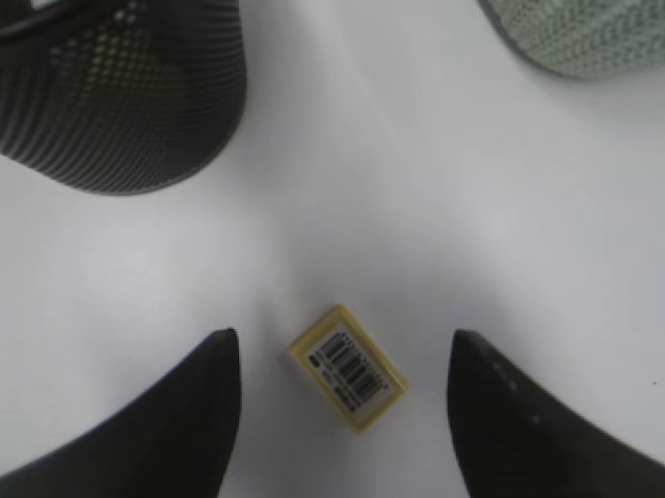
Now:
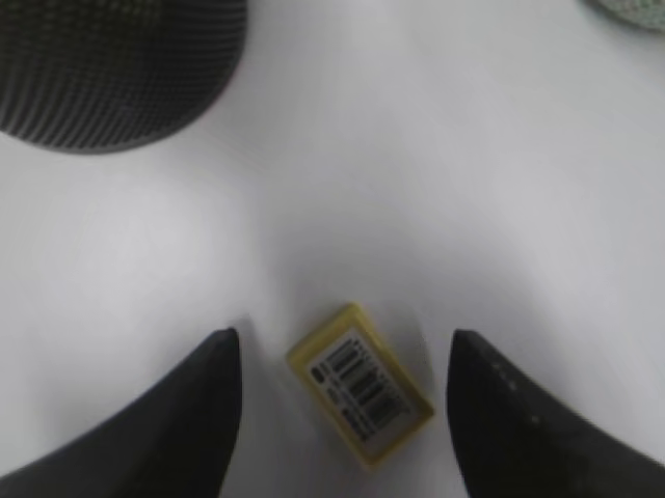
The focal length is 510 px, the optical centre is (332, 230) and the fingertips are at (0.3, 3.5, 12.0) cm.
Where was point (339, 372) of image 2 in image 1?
[331, 358]
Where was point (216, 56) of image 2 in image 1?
[224, 113]
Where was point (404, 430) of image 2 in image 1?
[384, 402]
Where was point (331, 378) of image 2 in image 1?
[325, 363]
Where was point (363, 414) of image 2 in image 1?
[351, 391]
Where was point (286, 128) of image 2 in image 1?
[283, 164]
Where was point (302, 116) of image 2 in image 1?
[296, 154]
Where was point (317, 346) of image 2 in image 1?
[313, 338]
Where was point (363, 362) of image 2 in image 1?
[349, 350]
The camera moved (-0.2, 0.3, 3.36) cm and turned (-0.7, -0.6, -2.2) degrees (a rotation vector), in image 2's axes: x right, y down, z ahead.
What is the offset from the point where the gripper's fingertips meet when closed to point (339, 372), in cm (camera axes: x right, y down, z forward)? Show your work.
In image 1: (331, 358)
Lens distortion: small
Without the rotation = (331, 358) rotated by (0.7, 0.6, 2.2) degrees = (332, 351)
Disparity in y = 351 − 372 = -21 px
Pixels from centre = 351 − 230 = 121 px
Depth = (focal length × move down − pixels from centre × move ahead) ÷ disparity = (510 × 0.3 − 121 × 3.36) ÷ (-21) = (153 − 406.56) ÷ (-21) = -253.56 ÷ (-21) = 12.1 cm
Right of the camera = (x − centre x) × depth ÷ focal length = (339 − 332) × 12.1 ÷ 510 = 0.2 cm
Down from the camera = (y − centre y) × depth ÷ focal length = (372 − 230) × 12.1 ÷ 510 = 3.4 cm
From the fingertips = (right, down, depth) − fingertips = (0.2, 3.4, 12.1) − (0.3, 3.5, 12.0) = (-0.1, -0.1, 0.1) cm
Would the fingertips close on that exact spot? yes
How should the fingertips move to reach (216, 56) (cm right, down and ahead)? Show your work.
In image 1: (224, 113)
Lens distortion: small
Without the rotation = (224, 113) rotated by (0.7, 0.6, 2.2) degrees = (234, 103)
Disparity in y = 103 − 56 = 47 px
Pixels from centre = 103 − 230 = -127 px
Depth = (focal length × move down − pixels from centre × move ahead) ÷ disparity = (510 × 0.3 − (-127) × 3.36) ÷ 47 = (153 − (-426.72)) ÷ 47 = 579.72 ÷ 47 = 12.3 cm
Right of the camera = (x − centre x) × depth ÷ focal length = (216 − 332) × 12.3 ÷ 510 = -2.8 cm
Down from the camera = (y − centre y) × depth ÷ focal length = (56 − 230) × 12.3 ÷ 510 = -4.2 cm
From the fingertips = (right, down, depth) − fingertips = (-2.8, -4.2, 12.3) − (0.3, 3.5, 12.0) = (-3.1, -7.7, 0.3) cm
Would the fingertips close on that exact spot? no
